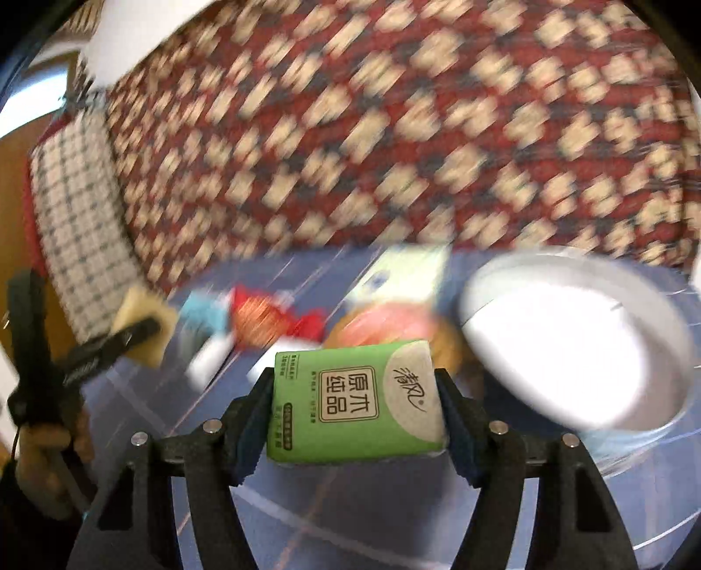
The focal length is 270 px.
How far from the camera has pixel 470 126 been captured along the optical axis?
13.24 inches

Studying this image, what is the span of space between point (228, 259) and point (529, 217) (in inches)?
27.40

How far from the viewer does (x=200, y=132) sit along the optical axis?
1.565ft

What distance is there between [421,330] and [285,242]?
0.47 metres

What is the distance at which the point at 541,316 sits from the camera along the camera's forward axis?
258mm

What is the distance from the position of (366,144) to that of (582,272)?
0.40m

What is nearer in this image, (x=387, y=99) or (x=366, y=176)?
(x=387, y=99)

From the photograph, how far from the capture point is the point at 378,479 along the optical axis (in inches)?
6.28

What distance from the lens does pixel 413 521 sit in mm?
127

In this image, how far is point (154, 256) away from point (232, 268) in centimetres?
51.9

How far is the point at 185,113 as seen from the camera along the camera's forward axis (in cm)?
45.6

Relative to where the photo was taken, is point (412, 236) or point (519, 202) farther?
point (412, 236)

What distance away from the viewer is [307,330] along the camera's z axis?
294 millimetres

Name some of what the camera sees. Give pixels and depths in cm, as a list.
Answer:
- green tissue pack [355, 404]: 9.4 cm
- round tin [578, 346]: 20.6 cm
- red pouch [263, 319]: 29.2 cm

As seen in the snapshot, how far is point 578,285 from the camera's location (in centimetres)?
27.3

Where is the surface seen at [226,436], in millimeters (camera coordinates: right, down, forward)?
(-40, 42, 69)

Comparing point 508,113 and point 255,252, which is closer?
point 508,113

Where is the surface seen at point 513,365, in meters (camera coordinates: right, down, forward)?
(0.146, 0.057, 0.211)
